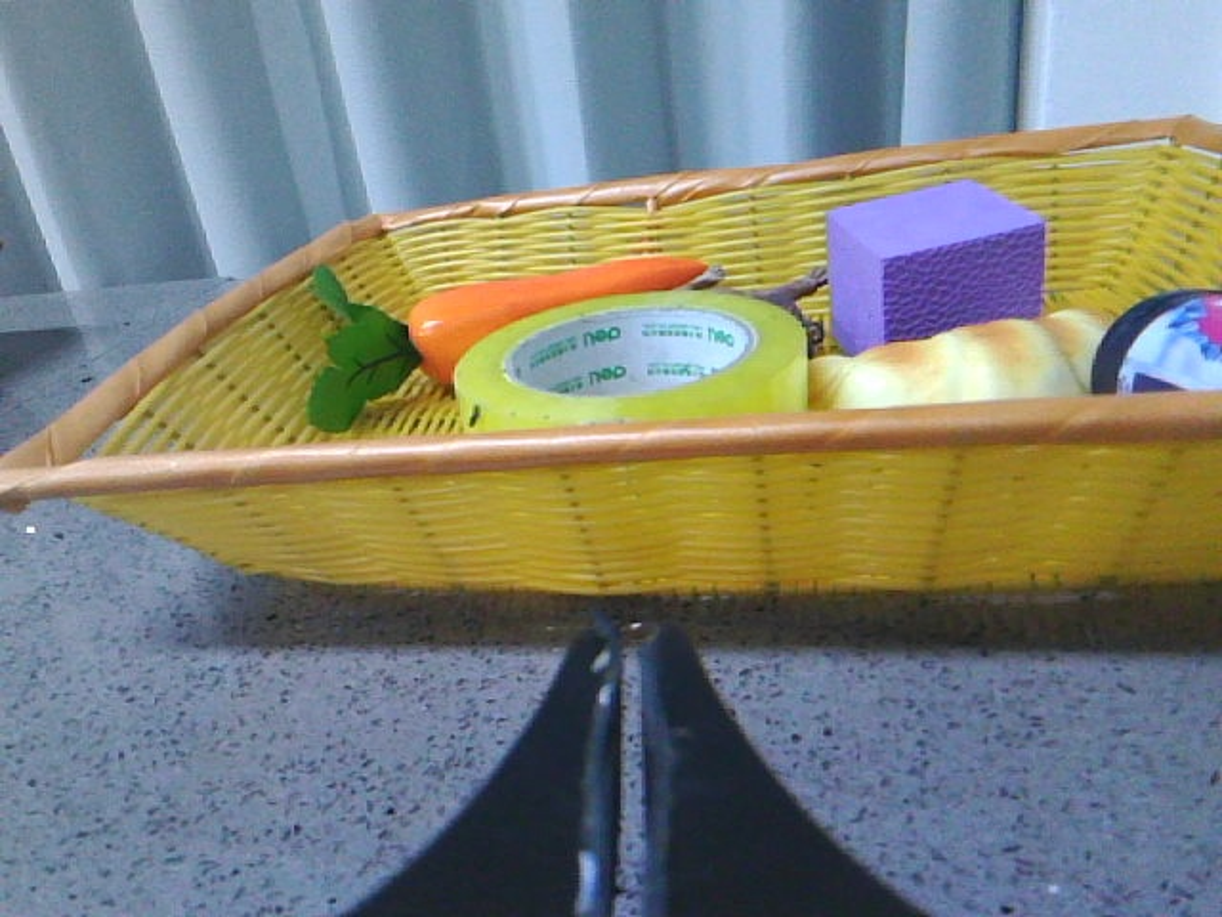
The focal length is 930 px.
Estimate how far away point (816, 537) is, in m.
0.231
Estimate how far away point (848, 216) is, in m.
0.364
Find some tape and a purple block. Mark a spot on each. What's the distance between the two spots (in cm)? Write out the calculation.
Tape: pixel (676, 354), depth ≈ 33.7 cm
Purple block: pixel (927, 262), depth ≈ 32.7 cm
Difference in the image plane ≈ 9.2 cm
Depth difference = 33.7 - 32.7 = 1.0 cm
Straight-line distance = √(difference in the image plane² + depth difference²) = √(9.2² + 1.0²) = 9.3 cm
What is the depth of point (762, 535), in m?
0.233
